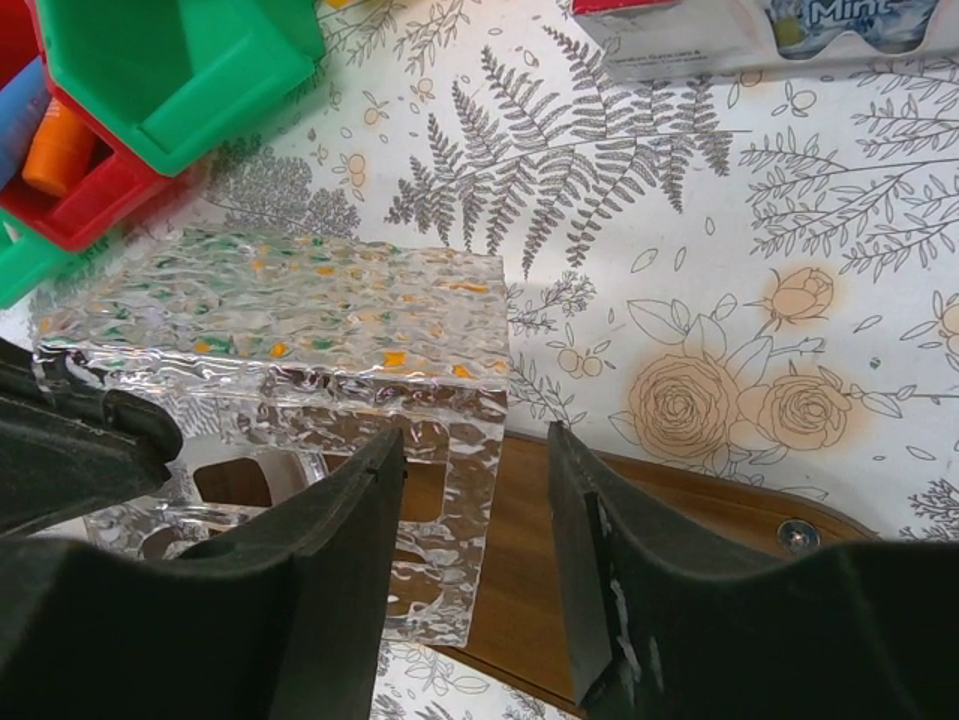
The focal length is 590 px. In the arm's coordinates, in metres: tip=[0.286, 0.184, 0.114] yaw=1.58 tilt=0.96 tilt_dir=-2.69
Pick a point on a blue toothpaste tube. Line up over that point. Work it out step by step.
Blue toothpaste tube: at (893, 26)
Spot straight below the gripper: (474, 442)
Error right in the picture ≈ 0.090 m
Error up in the picture ≈ 0.113 m
Picture right, in the arm's axes = (cos(yaw), sin(yaw)) = (cos(1.58), sin(1.58)) = (-0.009, 1.000)
Picture up, in the arm's axes = (-sin(yaw), cos(yaw)) = (-1.000, -0.009)
Move = error right * picture right + error up * picture up = 0.090 * (-0.009, 1.000) + 0.113 * (-1.000, -0.009) = (-0.114, 0.089) m
Target = tip + move = (0.286, 0.184) + (-0.114, 0.089) = (0.172, 0.273) m
Length of the move = sqrt((-0.114)^2 + 0.089^2) = 0.145 m
Lined up already (within 0.02 m)? 0.145 >= 0.02, so no
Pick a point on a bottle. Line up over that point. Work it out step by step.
Bottle: at (62, 149)
Spot straight below the gripper: (474, 442)
Error right in the picture ≈ -0.327 m
Error up in the picture ≈ 0.144 m
Picture right, in the arm's axes = (cos(yaw), sin(yaw)) = (cos(1.58), sin(1.58)) = (-0.009, 1.000)
Picture up, in the arm's axes = (-sin(yaw), cos(yaw)) = (-1.000, -0.009)
Move = error right * picture right + error up * picture up = -0.327 * (-0.009, 1.000) + 0.144 * (-1.000, -0.009) = (-0.141, -0.328) m
Target = tip + move = (0.286, 0.184) + (-0.141, -0.328) = (0.145, -0.144) m
Length of the move = sqrt((-0.141)^2 + (-0.328)^2) = 0.357 m
Lined up already (within 0.02 m)? 0.357 >= 0.02, so no
